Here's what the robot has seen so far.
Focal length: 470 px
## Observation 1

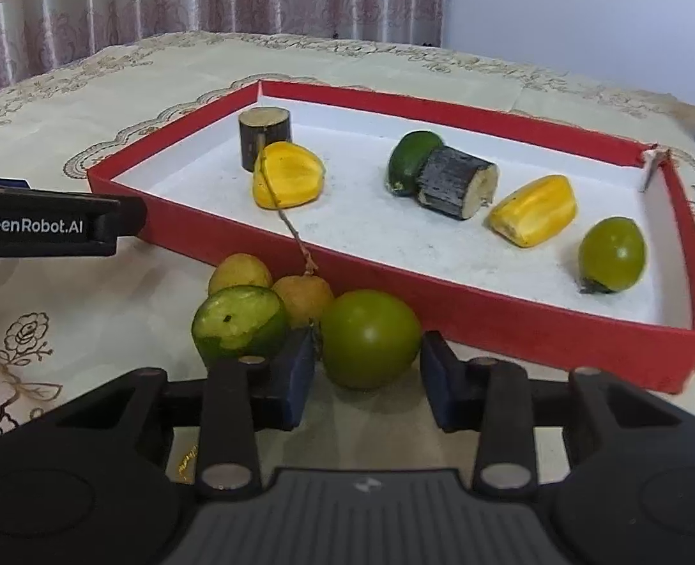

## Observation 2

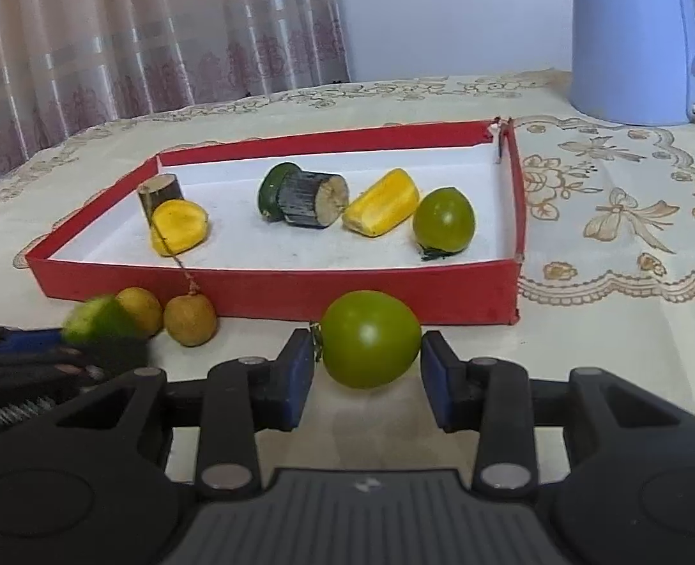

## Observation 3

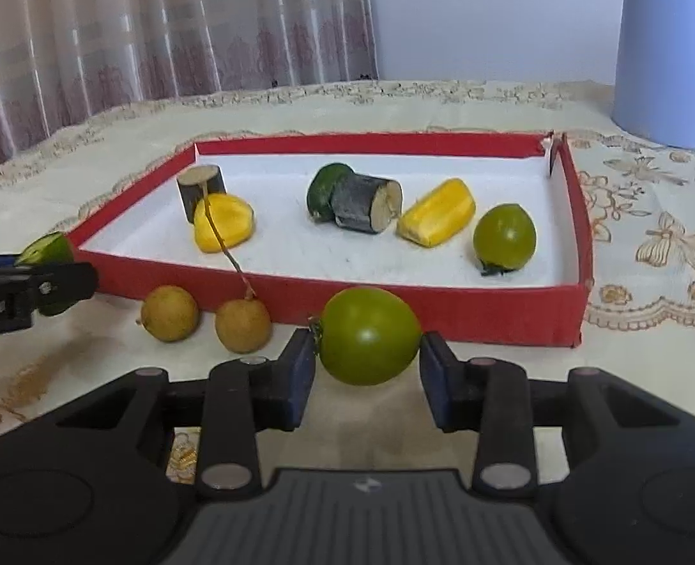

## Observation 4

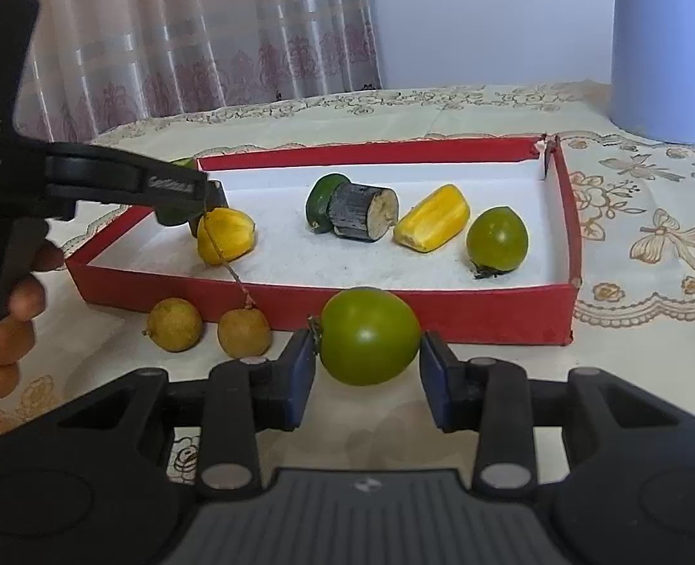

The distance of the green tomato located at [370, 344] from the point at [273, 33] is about 1.268 meters.
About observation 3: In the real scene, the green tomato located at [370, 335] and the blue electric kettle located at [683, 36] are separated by 0.439 meters, point to point.
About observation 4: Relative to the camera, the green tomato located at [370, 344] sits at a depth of 0.139 meters.
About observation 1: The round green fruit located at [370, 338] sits 0.139 meters from the camera.
